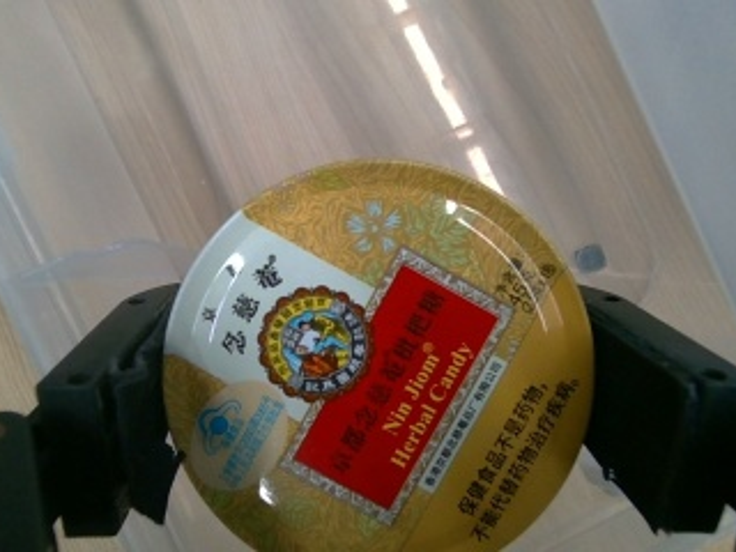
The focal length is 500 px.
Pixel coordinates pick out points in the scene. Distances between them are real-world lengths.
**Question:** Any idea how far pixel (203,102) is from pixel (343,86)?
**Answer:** Around 5 cm.

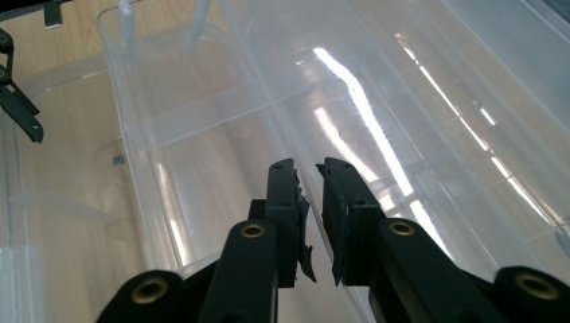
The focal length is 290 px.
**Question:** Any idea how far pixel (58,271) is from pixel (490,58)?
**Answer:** Around 53 cm.

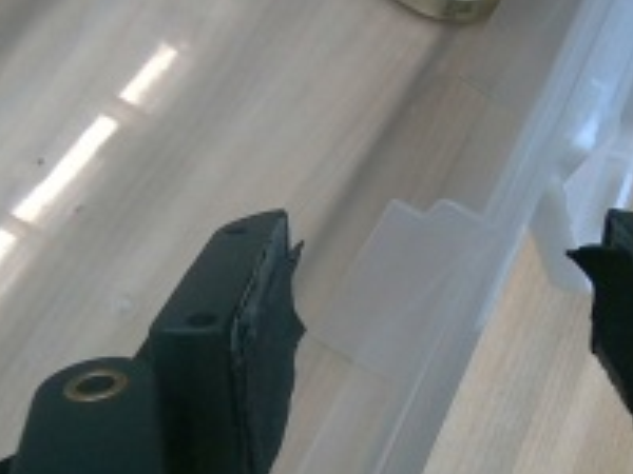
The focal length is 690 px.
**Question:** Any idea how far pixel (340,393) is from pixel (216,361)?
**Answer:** Around 14 cm.

